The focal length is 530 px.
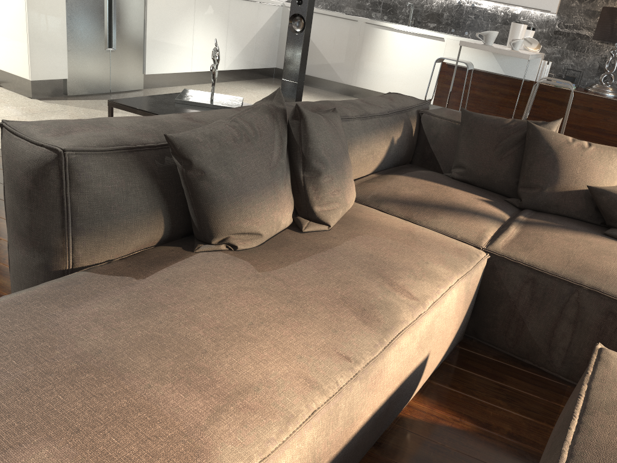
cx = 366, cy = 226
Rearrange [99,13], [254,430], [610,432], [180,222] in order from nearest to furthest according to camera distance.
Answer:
1. [254,430]
2. [610,432]
3. [180,222]
4. [99,13]

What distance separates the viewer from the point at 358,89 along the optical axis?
708 centimetres

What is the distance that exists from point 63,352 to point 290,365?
0.42 metres

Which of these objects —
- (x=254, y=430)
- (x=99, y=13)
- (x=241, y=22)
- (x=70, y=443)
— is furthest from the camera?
(x=241, y=22)

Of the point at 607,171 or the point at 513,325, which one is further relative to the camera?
the point at 607,171

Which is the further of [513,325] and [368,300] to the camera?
[513,325]

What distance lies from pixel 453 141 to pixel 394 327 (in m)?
1.58

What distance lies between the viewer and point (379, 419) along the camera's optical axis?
4.25 feet

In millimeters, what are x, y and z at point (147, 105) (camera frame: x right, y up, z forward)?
(-914, 502, 2209)

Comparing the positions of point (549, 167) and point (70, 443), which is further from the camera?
point (549, 167)

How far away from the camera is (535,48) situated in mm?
6260

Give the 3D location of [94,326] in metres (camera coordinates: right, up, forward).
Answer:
(-0.54, -0.20, 1.05)

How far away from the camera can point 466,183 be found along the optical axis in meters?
2.49

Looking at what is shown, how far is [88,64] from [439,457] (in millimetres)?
4410

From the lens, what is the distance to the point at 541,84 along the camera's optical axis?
6.25 metres

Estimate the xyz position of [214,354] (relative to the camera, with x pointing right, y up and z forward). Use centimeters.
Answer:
(-30, -25, 104)

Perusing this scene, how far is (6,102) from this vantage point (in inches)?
153

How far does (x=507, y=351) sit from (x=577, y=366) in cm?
25

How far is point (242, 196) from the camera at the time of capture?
1426 mm

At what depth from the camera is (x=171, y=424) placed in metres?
0.87

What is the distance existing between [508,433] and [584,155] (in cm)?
125

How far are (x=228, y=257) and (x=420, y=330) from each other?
54cm

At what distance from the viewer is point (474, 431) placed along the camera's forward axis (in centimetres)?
158
